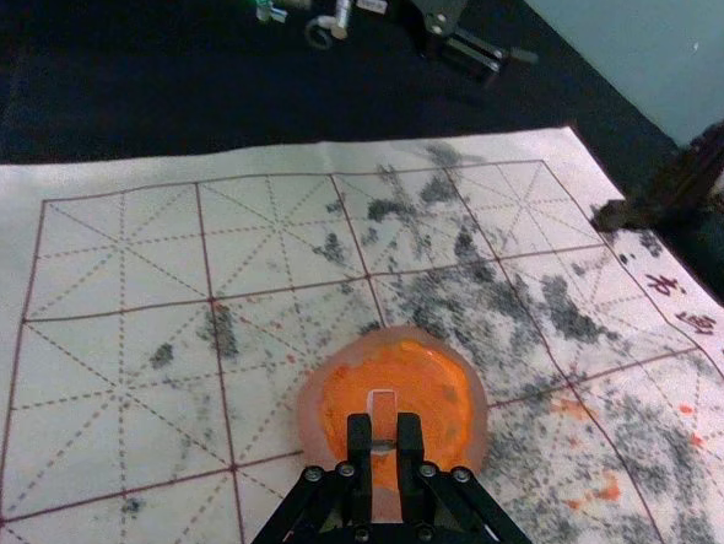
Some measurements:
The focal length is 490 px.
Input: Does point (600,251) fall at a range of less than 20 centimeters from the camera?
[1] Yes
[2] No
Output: 2
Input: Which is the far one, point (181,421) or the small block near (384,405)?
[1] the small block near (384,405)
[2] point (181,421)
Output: 2
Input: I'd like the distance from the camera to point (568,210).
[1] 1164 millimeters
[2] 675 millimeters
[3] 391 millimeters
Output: 3
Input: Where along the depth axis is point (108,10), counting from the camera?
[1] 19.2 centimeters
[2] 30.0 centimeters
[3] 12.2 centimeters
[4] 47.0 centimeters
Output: 4
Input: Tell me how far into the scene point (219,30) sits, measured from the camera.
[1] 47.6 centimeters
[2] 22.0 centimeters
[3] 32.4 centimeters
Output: 1
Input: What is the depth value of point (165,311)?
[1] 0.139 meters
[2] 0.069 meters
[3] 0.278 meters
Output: 3
